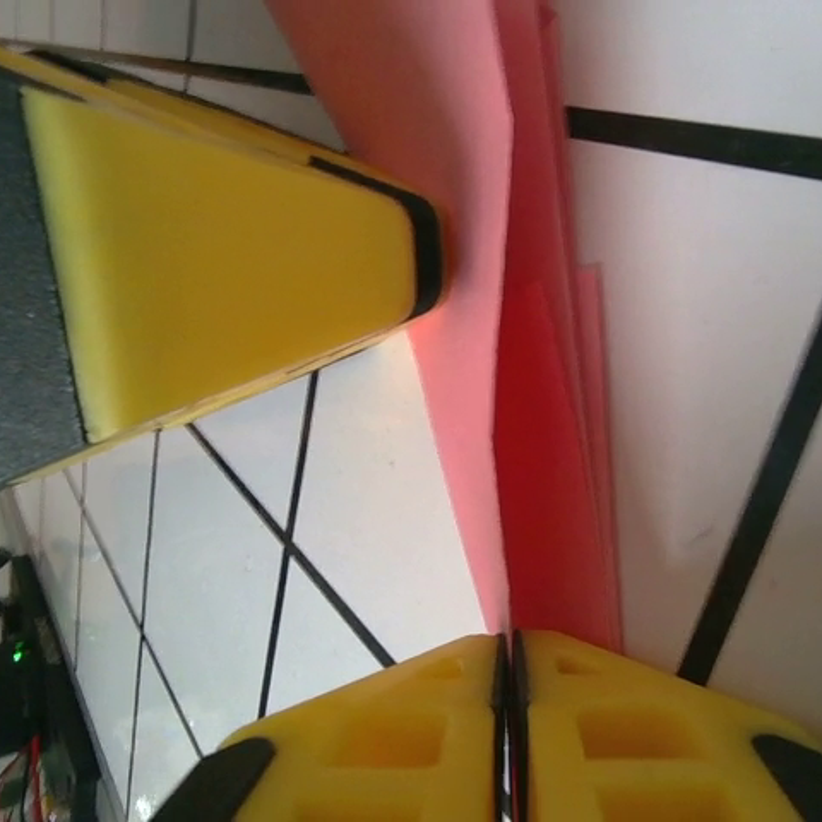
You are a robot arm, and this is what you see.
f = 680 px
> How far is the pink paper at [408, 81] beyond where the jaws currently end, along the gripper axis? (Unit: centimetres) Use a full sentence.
Along the gripper's pointing direction, the pink paper at [408, 81] lies ahead of the fingertips by 5.3 centimetres.
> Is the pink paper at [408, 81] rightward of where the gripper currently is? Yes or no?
no
